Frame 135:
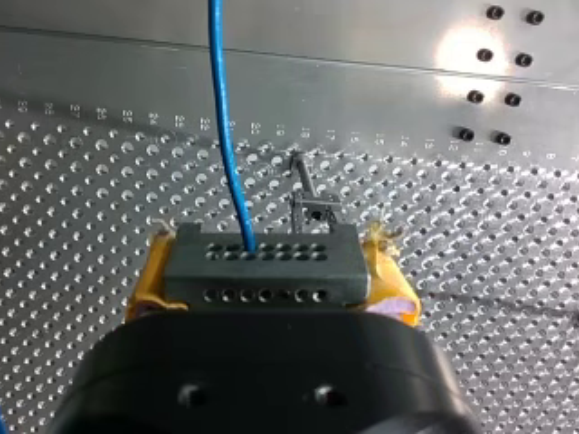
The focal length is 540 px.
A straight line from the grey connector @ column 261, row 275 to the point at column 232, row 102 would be 12.9 inches long.
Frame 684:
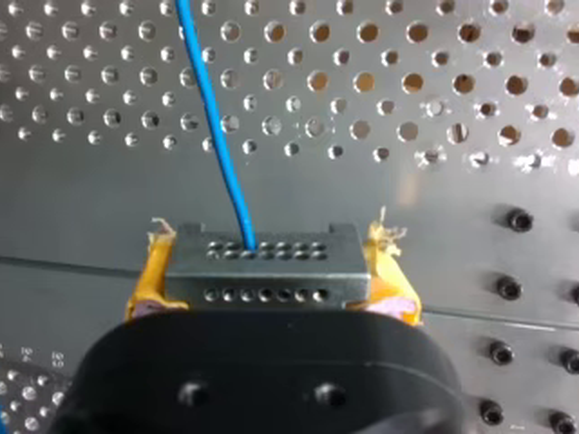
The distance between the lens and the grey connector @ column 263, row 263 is 4.4 inches.
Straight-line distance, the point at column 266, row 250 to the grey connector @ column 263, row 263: 0.2 inches.
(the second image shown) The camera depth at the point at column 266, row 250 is 4.5 inches.
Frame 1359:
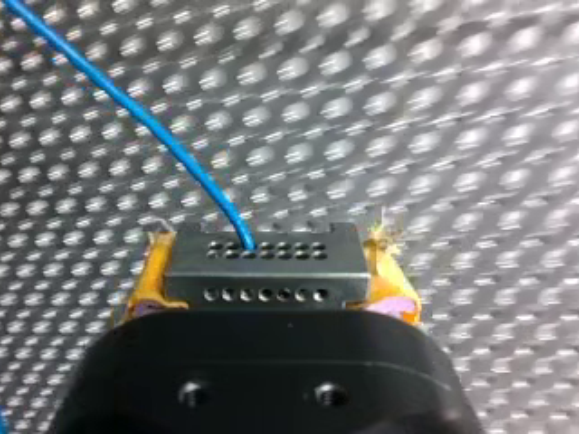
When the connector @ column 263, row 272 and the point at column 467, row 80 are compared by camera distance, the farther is the point at column 467, row 80.
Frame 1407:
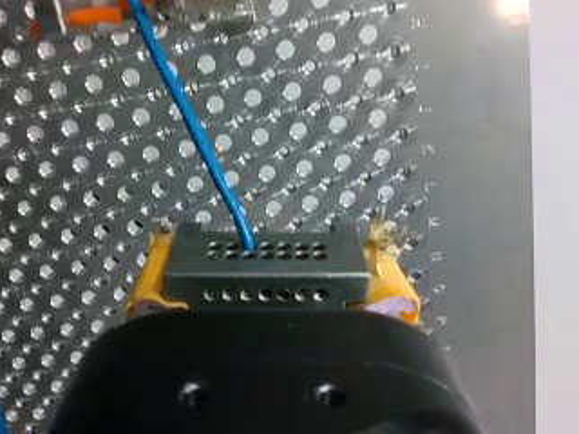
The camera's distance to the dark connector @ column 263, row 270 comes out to 4.6 inches.
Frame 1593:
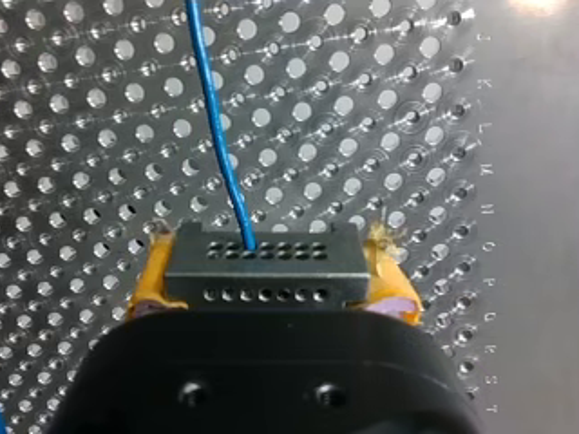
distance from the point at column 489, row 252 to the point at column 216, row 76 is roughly 6.4 inches
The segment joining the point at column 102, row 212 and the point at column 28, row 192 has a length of 1.6 inches.
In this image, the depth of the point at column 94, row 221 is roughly 11.5 inches.
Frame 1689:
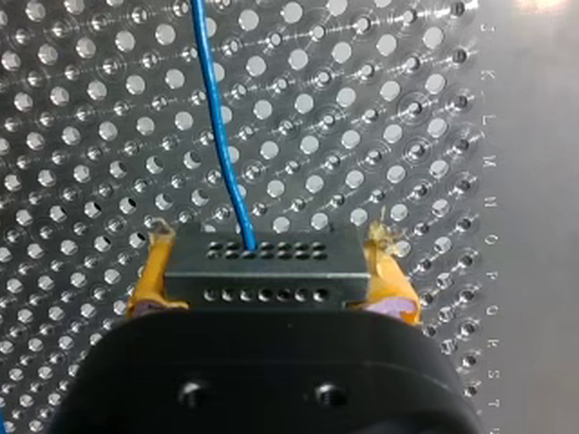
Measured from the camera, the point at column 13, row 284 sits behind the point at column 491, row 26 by 2.6 inches.
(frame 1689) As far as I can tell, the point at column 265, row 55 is 10.1 inches from the camera.
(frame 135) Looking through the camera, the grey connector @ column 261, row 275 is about 4.3 inches away.
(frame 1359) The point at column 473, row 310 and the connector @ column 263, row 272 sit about 7.9 inches from each other.
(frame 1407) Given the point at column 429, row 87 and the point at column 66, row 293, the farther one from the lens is the point at column 66, row 293.
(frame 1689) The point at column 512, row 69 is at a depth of 9.8 inches.
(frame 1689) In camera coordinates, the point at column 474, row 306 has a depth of 11.5 inches.
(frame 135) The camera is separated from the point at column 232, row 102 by 16.5 inches.
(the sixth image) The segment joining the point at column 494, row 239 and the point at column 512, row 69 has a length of 3.3 inches.
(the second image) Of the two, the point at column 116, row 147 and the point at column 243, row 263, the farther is the point at column 116, row 147.
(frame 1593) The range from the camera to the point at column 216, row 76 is 10.3 inches.
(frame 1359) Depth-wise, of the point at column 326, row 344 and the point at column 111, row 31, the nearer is the point at column 326, row 344.
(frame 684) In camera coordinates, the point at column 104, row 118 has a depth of 10.3 inches.
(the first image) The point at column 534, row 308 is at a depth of 19.9 inches.
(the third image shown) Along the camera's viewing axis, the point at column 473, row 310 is 11.2 inches out.
